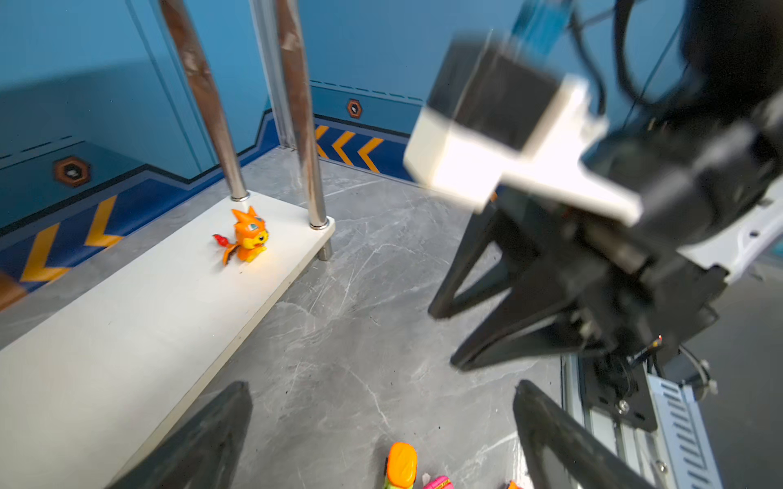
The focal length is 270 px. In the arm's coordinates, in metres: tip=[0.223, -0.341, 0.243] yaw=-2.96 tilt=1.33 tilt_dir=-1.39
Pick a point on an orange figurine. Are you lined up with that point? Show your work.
Orange figurine: pixel (248, 247)
Spot straight below the gripper: below the image
Gap right in the image ~ -0.159 m
Gap up in the image ~ 0.214 m
Image right, in the arm's axes = (cos(yaw), sin(yaw)) = (cos(-2.96), sin(-2.96)) = (-0.984, -0.181)
Image up, in the arm's axes = (-sin(yaw), cos(yaw)) = (0.181, -0.984)
Move = gap right * image right + gap up * image up = -0.159 * (-0.984, -0.181) + 0.214 * (0.181, -0.984) = (0.195, -0.182) m
Target = tip + move = (0.223, -0.341) + (0.195, -0.182) = (0.418, -0.523) m
Length of the move = sqrt(0.195**2 + (-0.182)**2) = 0.267 m
Lined up (within 0.02 m)? 0.267 >= 0.02, so no
